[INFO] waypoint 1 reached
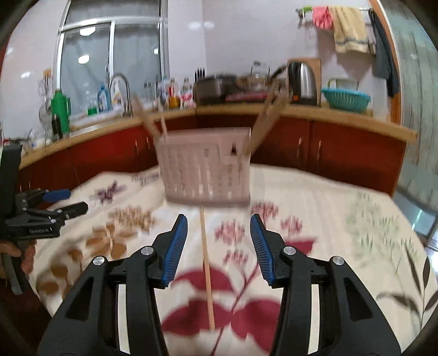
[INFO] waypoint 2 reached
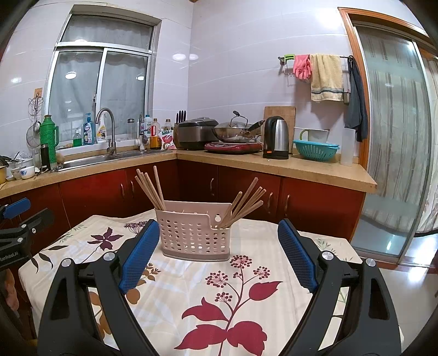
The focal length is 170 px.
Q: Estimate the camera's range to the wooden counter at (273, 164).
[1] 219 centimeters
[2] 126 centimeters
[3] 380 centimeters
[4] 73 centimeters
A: [4] 73 centimeters
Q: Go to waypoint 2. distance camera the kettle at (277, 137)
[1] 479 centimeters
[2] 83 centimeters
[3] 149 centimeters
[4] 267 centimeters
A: [2] 83 centimeters
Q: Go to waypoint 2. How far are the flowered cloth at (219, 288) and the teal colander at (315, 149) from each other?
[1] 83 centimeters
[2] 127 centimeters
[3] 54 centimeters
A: [1] 83 centimeters
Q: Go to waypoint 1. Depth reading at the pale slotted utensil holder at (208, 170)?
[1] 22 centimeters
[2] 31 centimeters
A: [2] 31 centimeters
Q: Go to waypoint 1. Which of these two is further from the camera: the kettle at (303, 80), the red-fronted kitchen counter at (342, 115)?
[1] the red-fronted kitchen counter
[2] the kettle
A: [2] the kettle
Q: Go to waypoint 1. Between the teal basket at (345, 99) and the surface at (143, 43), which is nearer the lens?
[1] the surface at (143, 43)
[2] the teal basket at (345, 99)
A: [2] the teal basket at (345, 99)
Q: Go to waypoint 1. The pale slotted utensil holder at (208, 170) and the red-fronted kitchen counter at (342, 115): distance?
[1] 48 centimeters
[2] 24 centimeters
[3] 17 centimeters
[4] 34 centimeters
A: [1] 48 centimeters
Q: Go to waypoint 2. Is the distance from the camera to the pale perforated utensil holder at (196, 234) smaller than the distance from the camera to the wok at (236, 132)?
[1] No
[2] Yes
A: [2] Yes
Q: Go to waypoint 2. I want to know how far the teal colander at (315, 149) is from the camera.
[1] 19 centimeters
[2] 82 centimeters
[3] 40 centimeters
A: [2] 82 centimeters
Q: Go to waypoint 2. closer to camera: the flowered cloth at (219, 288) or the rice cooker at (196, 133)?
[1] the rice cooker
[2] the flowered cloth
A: [2] the flowered cloth
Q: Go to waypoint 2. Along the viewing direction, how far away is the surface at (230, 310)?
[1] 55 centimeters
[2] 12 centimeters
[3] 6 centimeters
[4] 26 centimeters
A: [4] 26 centimeters
